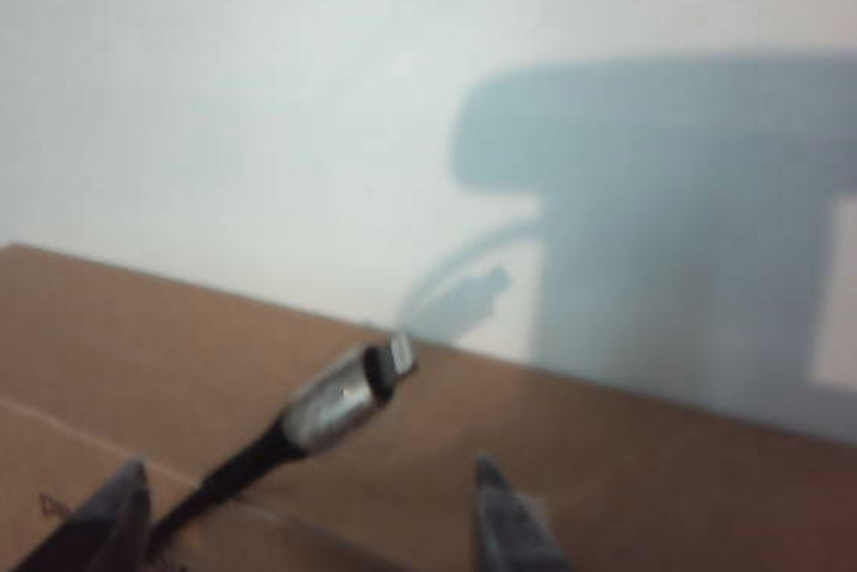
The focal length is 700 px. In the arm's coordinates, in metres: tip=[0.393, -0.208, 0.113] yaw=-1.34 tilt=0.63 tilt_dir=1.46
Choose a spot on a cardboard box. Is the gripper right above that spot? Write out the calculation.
Cardboard box: pixel (31, 370)
Going straight down, the gripper lands at: (362, 437)
Error right in the image ≈ -0.100 m
Error up in the image ≈ -0.027 m (measured parallel to the ground, though from here the point appears above the landing spot)
Image right, in the arm's axes = (cos(yaw), sin(yaw)) = (cos(-1.34), sin(-1.34)) = (0.229, -0.973)
Image up, in the arm's axes = (-sin(yaw), cos(yaw)) = (0.973, 0.229)
Move = error right · image right + error up · image up = -0.100 · (0.229, -0.973) + (-0.027) · (0.973, 0.229) = (-0.049, 0.091) m
Goal = tip + move = (0.393, -0.208) + (-0.049, 0.091) = (0.344, -0.117) m
Length of the move = √((-0.049)² + 0.091²) = 0.103 m
Lined up (within 0.02 m)? 0.103 ≥ 0.02, so no
